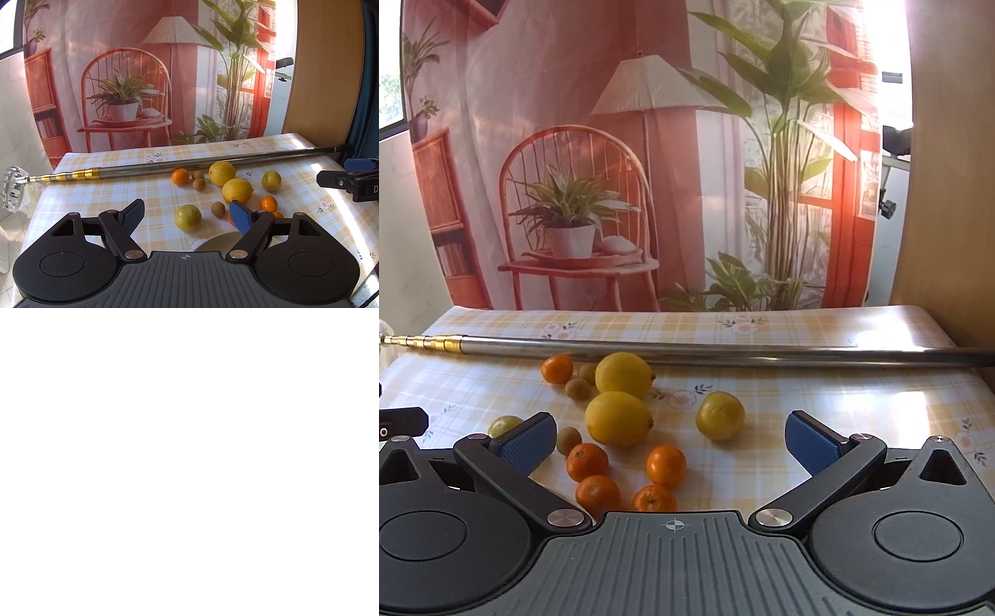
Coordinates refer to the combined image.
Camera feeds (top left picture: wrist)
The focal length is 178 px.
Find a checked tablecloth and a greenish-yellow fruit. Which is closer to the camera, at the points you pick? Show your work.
Checked tablecloth: pixel (95, 203), depth ≈ 33.9 cm
Greenish-yellow fruit: pixel (187, 217), depth ≈ 28.0 cm
Comparison: 28.0 < 33.9
Closer to the camera: greenish-yellow fruit
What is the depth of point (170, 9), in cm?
51.7
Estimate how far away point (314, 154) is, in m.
0.50
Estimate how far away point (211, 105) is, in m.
0.79
